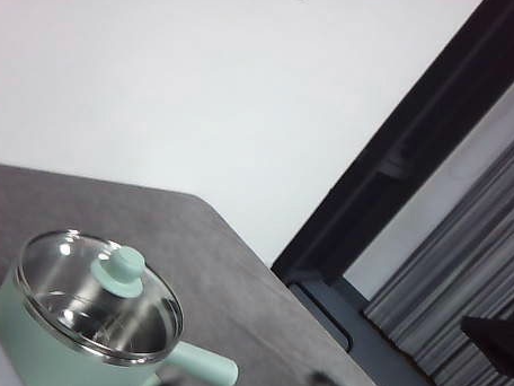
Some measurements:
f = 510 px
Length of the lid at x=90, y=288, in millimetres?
153 mm
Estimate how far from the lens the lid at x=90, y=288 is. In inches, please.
17.2 in
